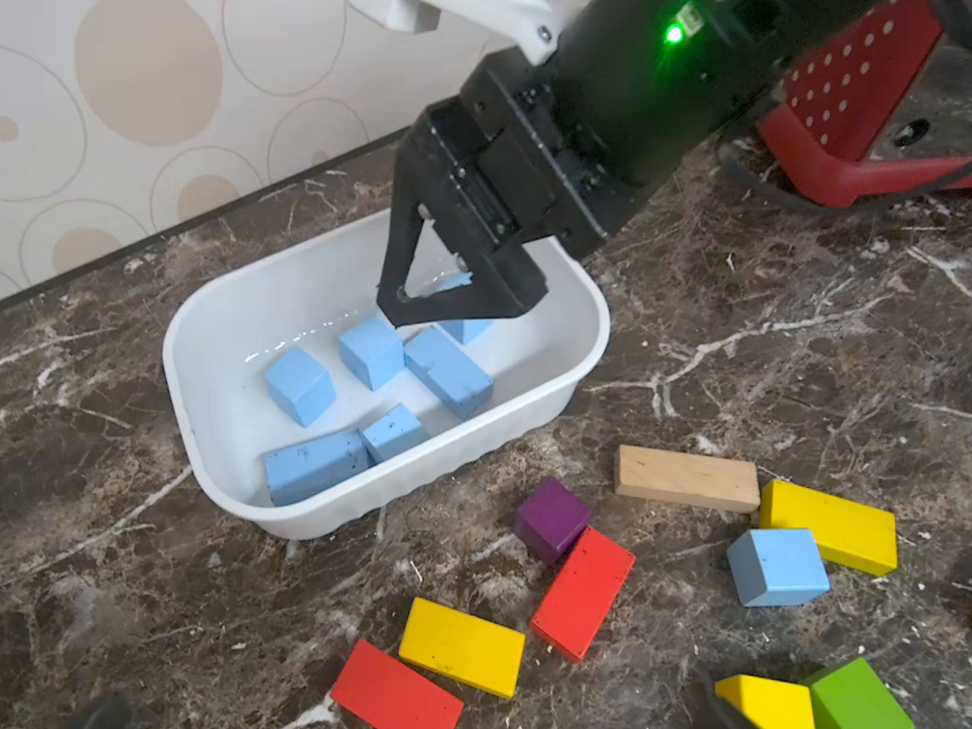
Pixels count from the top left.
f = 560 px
how long is the yellow cube @ (452, 642)
A. 20 mm
B. 59 mm
C. 29 mm
D. 41 mm

B

